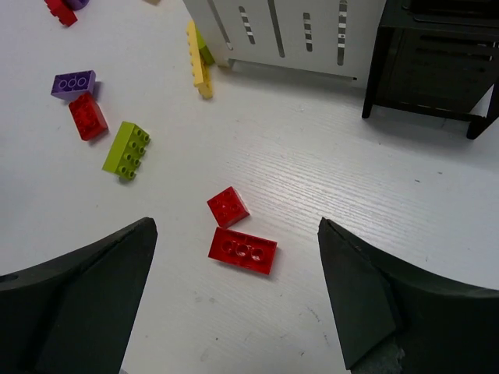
**Is the lime green lego at pixel column 127, row 149 narrow enough to fit between fingers that open to 2 cm?**
No

**Looking through the camera, how would the lime green lego at pixel column 127, row 149 have to move, left/right, up/down and forward/back, to end up at the long yellow lego at pixel column 199, row 70?**
Right 8.6 cm, up 9.3 cm, back 0.2 cm

**quick one: does the purple block at pixel column 70, row 86 move right or left to get to the long yellow lego at pixel column 199, row 70?**
Right

**The purple block at pixel column 70, row 86 stays where it is. Does the lime green lego at pixel column 127, row 149 need to move up or down in the image to get there?**
Up

